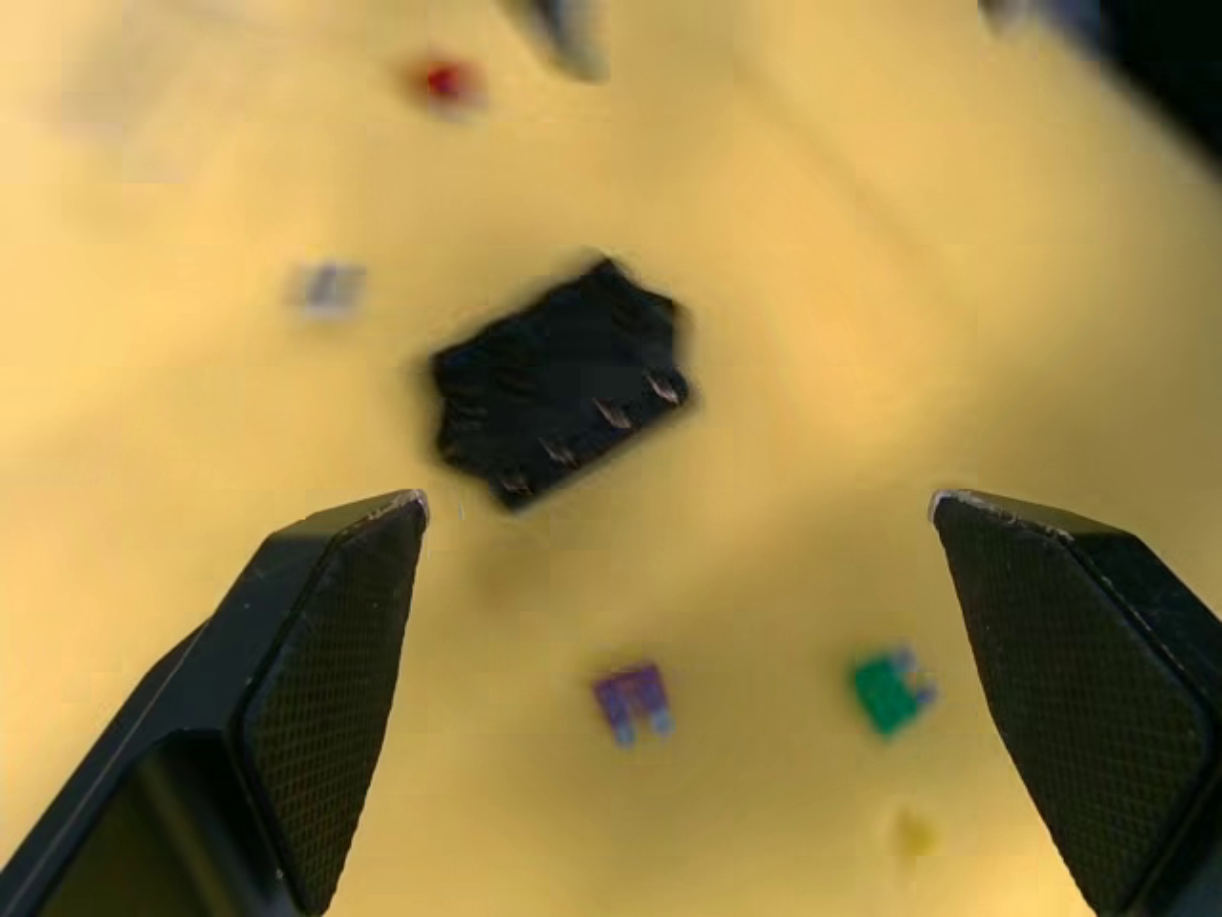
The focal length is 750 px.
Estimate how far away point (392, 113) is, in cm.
24.2
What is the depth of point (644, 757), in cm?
19.0
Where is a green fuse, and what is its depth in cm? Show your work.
Pixel: (892, 692)
Edge pixels: (874, 658), (910, 718)
Size in pixels = sqrt((910 - 874)^2 + (718 - 658)^2) = 70 px
True size ≈ 1.6 cm
Depth = focal length * true size / size in pixels = 750 * 1.6 / 70 = 17.1 cm
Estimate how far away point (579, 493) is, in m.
0.209
